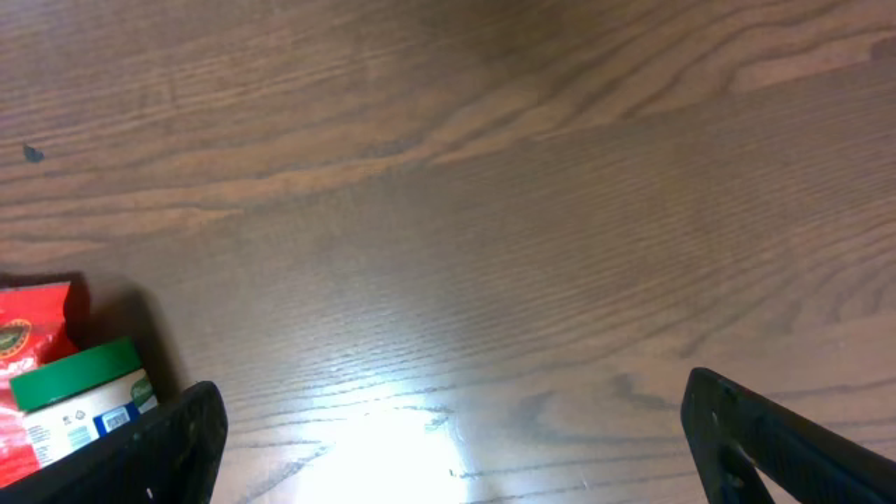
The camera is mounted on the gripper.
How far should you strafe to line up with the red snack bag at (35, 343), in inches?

10.9 inches to the left

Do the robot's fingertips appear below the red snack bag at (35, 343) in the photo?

yes

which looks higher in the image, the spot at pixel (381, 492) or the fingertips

the fingertips

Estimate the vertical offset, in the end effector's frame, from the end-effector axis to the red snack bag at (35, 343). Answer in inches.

4.4 inches down

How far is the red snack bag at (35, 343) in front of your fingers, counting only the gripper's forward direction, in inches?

roughly 6.9 inches

